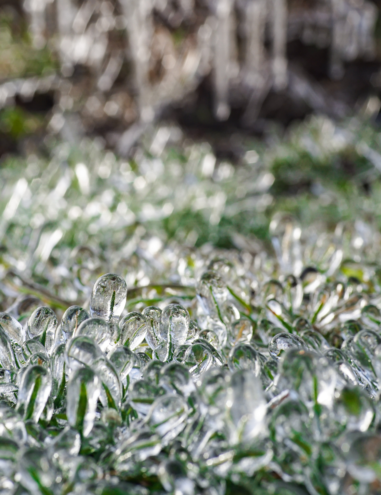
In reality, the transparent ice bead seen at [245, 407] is 1.4cm wide.
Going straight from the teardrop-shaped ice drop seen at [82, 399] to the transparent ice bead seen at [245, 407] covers 6.8cm.
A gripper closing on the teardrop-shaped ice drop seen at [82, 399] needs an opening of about 1.2cm.
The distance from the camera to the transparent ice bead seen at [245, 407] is 27.1cm.
